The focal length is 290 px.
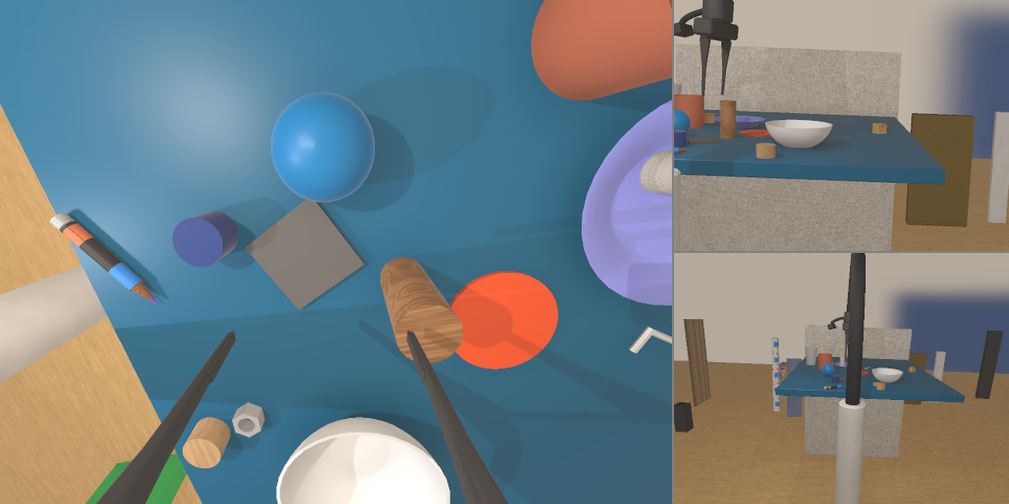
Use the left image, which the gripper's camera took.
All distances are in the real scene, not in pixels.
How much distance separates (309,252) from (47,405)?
1945mm

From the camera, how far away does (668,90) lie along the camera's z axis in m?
0.201

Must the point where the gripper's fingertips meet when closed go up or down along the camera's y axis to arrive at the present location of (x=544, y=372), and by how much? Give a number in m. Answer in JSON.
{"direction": "down", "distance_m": 0.068}

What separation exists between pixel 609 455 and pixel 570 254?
0.222m

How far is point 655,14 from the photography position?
12.4 centimetres

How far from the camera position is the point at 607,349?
25.8cm

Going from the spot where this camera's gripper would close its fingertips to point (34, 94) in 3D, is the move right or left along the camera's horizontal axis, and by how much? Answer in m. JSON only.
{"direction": "left", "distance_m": 0.219}

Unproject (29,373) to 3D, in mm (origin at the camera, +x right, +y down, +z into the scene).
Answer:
(-1424, 569, 1359)

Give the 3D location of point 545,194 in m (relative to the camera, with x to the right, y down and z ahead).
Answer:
(0.160, -0.044, 0.224)

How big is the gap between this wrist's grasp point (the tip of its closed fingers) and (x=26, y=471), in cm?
241.1

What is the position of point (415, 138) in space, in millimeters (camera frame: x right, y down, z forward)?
(60, -84, 217)

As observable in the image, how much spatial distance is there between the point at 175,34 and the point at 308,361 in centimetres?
27.9

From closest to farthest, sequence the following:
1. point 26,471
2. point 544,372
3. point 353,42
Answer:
1. point 353,42
2. point 544,372
3. point 26,471

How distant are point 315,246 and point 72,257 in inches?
55.84

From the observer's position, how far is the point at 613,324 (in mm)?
251

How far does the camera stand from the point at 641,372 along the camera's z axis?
263 millimetres

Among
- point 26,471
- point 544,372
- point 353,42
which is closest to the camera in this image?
point 353,42

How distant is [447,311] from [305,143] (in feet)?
0.395

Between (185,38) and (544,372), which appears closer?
(185,38)

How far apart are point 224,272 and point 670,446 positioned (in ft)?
1.497

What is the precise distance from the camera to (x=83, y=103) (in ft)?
0.722

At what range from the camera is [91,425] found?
4.688 feet

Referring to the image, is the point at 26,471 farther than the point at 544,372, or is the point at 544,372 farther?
the point at 26,471

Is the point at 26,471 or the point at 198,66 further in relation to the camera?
the point at 26,471

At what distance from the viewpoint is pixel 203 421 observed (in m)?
0.294

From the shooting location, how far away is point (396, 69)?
8.05 inches

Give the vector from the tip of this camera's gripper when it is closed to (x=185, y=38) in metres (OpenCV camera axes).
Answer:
(-0.098, -0.192, 0.056)
